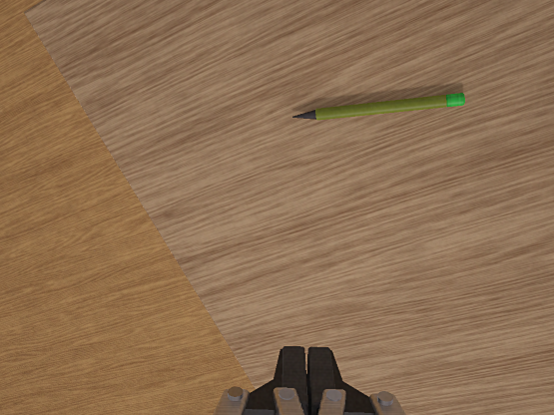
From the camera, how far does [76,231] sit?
1.363 metres

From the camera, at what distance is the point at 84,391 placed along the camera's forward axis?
1678 mm

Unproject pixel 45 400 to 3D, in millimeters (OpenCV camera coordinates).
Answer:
(-810, 676, 1743)

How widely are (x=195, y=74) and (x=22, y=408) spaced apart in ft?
5.918

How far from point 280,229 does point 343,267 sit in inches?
2.94

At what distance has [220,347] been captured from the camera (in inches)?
57.50

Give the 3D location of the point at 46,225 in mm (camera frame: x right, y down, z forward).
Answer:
(-638, 51, 1374)

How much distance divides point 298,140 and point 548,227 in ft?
0.772

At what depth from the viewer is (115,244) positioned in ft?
4.453

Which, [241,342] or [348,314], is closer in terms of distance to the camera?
[348,314]

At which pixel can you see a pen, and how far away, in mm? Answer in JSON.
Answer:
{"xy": [385, 107], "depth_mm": 407}

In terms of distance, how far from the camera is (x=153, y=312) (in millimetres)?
1448

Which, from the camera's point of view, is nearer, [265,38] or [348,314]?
[265,38]

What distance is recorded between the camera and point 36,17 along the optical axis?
0.440 m

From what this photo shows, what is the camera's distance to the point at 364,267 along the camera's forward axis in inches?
19.49

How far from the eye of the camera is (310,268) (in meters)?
0.508

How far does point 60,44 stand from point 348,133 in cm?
27.3
